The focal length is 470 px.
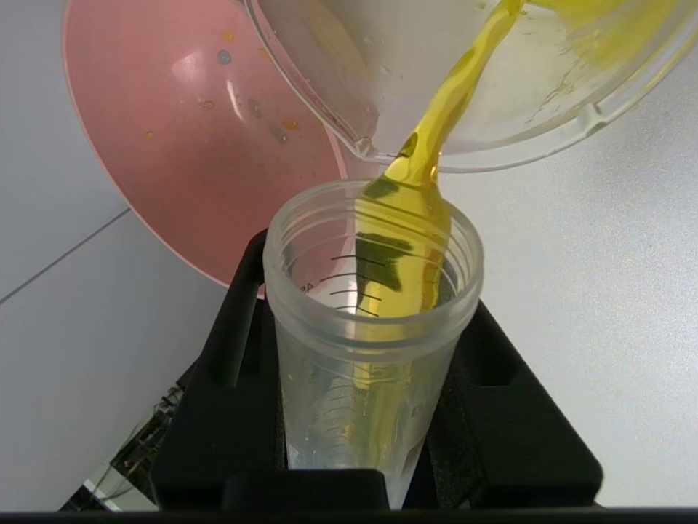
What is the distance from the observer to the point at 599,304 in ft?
0.755

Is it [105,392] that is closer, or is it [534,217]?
[534,217]

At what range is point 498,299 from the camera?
26.0 cm

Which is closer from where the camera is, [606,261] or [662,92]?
[662,92]

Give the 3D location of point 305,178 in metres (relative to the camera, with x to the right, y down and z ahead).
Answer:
(-0.024, -0.045, 0.253)

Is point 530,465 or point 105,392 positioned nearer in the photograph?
point 530,465

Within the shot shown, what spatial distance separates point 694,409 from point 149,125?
12.03 inches

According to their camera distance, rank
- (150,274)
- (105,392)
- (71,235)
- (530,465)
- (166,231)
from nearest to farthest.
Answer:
(530,465) → (166,231) → (71,235) → (150,274) → (105,392)

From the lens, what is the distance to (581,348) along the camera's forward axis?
25.3cm

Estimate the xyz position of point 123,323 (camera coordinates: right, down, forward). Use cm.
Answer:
(-24.0, 6.6, 47.9)

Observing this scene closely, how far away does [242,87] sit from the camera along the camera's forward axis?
0.777ft

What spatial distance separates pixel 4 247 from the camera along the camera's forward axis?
289 millimetres

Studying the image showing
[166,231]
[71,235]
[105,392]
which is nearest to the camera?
[166,231]

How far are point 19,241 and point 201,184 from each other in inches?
5.91

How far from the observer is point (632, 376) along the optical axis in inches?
9.76

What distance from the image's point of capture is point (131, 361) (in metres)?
0.542

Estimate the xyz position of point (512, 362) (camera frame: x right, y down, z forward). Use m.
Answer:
(0.028, 0.018, 0.085)

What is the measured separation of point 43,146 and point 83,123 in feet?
0.306

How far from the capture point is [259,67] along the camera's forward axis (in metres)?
0.224

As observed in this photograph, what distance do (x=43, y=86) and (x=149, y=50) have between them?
0.321 feet

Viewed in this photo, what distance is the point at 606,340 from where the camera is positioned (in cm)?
24.2

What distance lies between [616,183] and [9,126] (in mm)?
307
